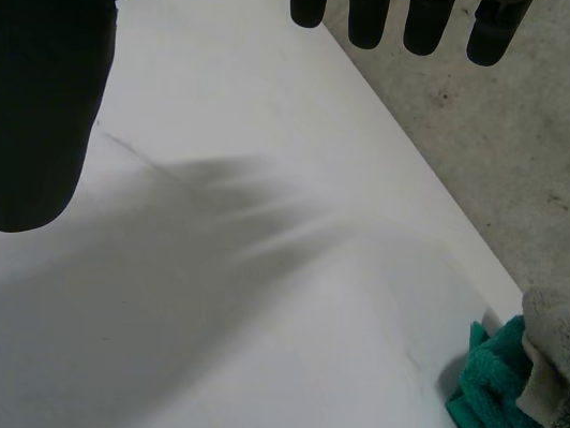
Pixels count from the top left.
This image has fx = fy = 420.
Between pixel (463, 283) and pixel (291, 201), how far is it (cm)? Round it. 24 cm.
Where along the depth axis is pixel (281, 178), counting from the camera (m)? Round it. 0.30 m.
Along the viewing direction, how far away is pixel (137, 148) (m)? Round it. 0.21 m.
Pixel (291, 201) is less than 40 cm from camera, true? Yes.
